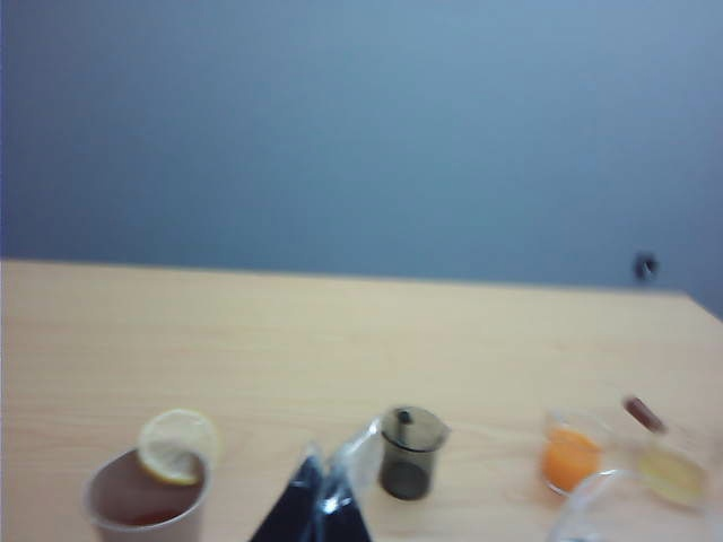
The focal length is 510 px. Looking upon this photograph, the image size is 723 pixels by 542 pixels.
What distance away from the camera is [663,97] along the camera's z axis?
1560 mm

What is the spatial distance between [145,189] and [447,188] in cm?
91.3

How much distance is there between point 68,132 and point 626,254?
5.979 ft

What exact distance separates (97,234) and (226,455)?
1.331 m

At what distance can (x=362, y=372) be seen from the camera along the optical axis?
0.615m

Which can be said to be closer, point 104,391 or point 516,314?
point 104,391

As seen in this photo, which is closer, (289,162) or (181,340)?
(181,340)

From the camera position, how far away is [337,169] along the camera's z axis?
1539mm

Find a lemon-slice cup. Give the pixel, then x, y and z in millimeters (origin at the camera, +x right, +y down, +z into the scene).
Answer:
(149, 494), at (-149, 149, 346)

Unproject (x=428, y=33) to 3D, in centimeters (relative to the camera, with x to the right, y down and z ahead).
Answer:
(15.6, -64.9, 139.7)

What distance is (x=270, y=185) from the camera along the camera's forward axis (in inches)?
60.49

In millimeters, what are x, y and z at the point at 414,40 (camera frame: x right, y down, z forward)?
(117, -632, 1400)

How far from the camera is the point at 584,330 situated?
0.768 metres

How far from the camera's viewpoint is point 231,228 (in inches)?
62.53

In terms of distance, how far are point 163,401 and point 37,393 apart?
0.123 meters

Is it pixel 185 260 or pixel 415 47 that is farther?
pixel 185 260

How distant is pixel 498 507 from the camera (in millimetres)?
459

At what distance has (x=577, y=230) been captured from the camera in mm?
1768
